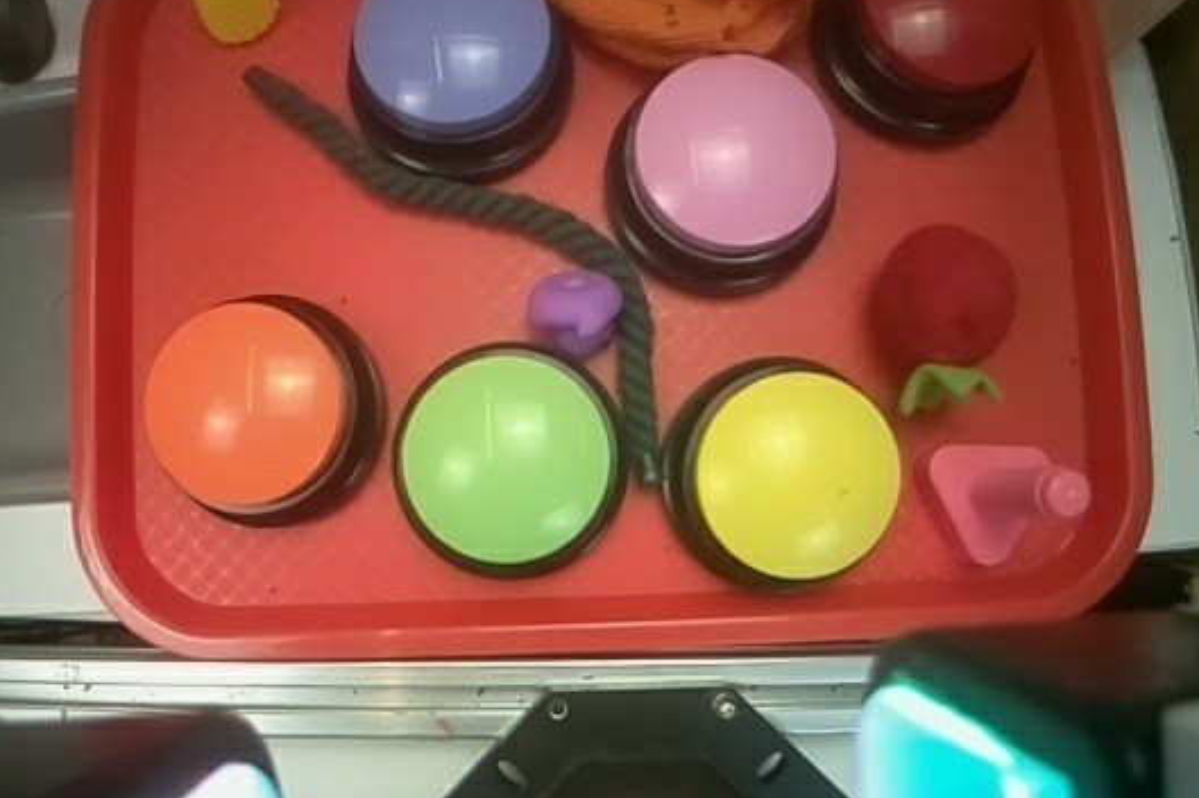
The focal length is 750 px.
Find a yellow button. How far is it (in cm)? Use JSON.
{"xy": [796, 472], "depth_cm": 24.8}
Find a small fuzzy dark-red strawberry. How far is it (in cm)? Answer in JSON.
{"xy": [946, 293], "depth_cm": 24.4}
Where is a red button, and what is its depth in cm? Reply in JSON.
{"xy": [948, 12], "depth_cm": 25.3}
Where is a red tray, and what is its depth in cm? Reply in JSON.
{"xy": [155, 225], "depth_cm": 29.1}
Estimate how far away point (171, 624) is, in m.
0.282
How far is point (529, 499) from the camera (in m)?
0.253
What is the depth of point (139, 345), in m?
0.292
